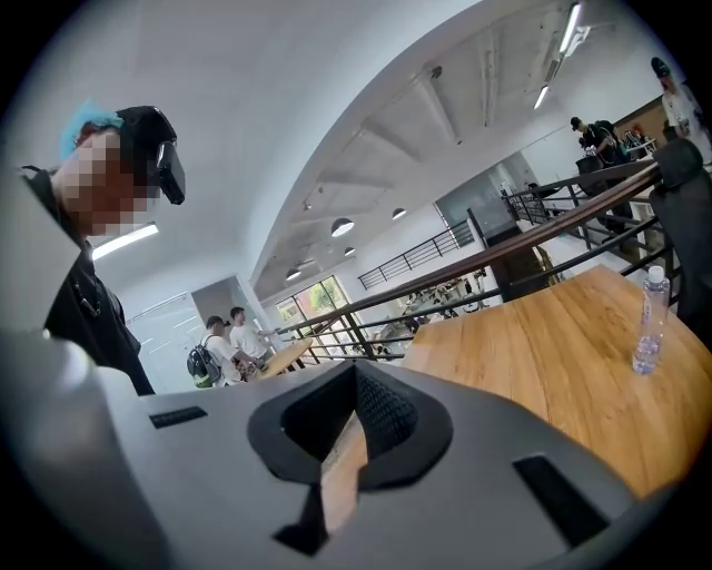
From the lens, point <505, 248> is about 2.1 feet away.
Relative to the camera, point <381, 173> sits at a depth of 14.6 feet.
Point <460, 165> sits 13.7 feet from the camera.
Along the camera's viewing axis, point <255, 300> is 8.9 feet out.
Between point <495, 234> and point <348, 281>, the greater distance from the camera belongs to point <348, 281>.
